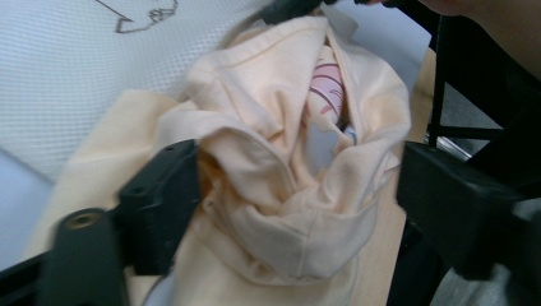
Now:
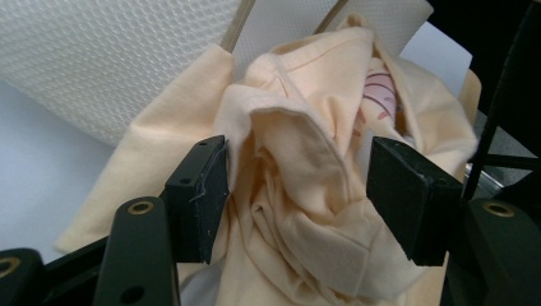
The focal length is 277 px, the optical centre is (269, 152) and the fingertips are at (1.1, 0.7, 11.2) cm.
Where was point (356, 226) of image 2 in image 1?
[296, 215]
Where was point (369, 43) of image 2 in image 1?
[319, 32]
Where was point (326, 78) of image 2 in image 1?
[275, 71]
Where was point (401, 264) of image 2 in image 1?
[336, 246]
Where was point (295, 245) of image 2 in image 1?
[245, 234]
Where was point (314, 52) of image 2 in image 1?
[264, 44]
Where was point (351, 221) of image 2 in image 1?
[292, 211]
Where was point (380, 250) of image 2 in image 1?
[317, 236]
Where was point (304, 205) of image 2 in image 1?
[251, 199]
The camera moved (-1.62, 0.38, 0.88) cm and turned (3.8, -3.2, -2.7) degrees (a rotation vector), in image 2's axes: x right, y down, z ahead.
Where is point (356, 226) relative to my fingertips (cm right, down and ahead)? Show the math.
In image 1: (296, 215)
Lens distortion: small
With the camera's turn undone = (296, 215) rotated by (-3.8, 3.2, 2.7) degrees = (309, 237)
Parallax in x = 309 - 356 = -47 px
Pixels from centre = 309 - 269 = 40 px
Depth = (focal length * move right - pixels from centre * move ahead) / parallax = (277 * (-1.62) - 40 * 0.88) / (-47) = (-448.74 - 35.2) / (-47) = -483.94 / (-47) = 10.3 cm
Right of the camera = (x - centre x) * depth / focal length = (356 - 269) * 10.3 / 277 = 3.2 cm
Down from the camera = (y - centre y) * depth / focal length = (226 - 152) * 10.3 / 277 = 2.8 cm
Offset = (right, down, depth) - fingertips = (3.2, 2.8, 10.3) - (1.1, 0.7, 11.2) = (2.1, 2.1, -0.9) cm
Would the fingertips close on that exact spot? maybe
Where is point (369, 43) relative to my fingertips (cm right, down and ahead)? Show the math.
In image 1: (319, 32)
Lens distortion: small
With the camera's turn undone = (319, 32) rotated by (-3.8, 3.2, 2.7) degrees = (339, 55)
Parallax in x = 339 - 369 = -30 px
Pixels from centre = 339 - 269 = 70 px
Depth = (focal length * move right - pixels from centre * move ahead) / parallax = (277 * (-1.62) - 70 * 0.88) / (-30) = (-448.74 - 61.6) / (-30) = -510.34 / (-30) = 17.0 cm
Right of the camera = (x - centre x) * depth / focal length = (369 - 269) * 17.0 / 277 = 6.1 cm
Down from the camera = (y - centre y) * depth / focal length = (43 - 152) * 17.0 / 277 = -6.7 cm
Offset = (right, down, depth) - fingertips = (6.1, -6.7, 17.0) - (1.1, 0.7, 11.2) = (5.0, -7.4, 5.8) cm
Would the fingertips close on that exact spot? no
